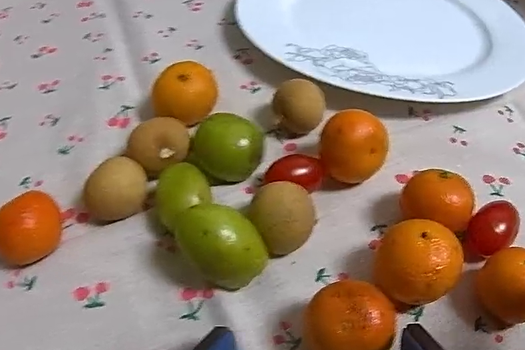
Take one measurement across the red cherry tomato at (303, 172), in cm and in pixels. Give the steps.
Actual size ≈ 2.4 cm
Endpoints: (269, 166), (323, 176)
Apparent size = √((323 - 269)² + (176 - 166)²) = 55 px
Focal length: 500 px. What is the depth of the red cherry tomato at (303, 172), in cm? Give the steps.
Depth = focal length × actual size / apparent size = 500 × 2.4 / 55 = 21.8 cm
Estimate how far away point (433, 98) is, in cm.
25.3
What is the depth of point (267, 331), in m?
0.18
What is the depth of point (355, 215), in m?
0.22
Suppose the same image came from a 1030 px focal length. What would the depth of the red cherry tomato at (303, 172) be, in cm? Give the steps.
Depth = focal length × actual size / apparent size = 1030 × 2.4 / 55 = 44.9 cm
